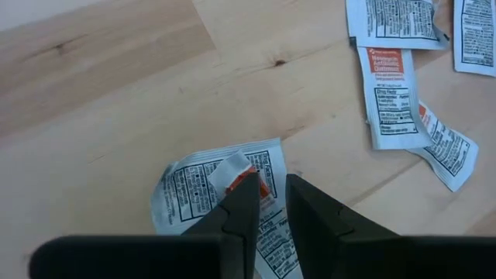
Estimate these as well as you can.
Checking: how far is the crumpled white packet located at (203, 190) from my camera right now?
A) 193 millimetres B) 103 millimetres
B)

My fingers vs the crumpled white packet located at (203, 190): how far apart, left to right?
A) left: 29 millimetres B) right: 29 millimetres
A)

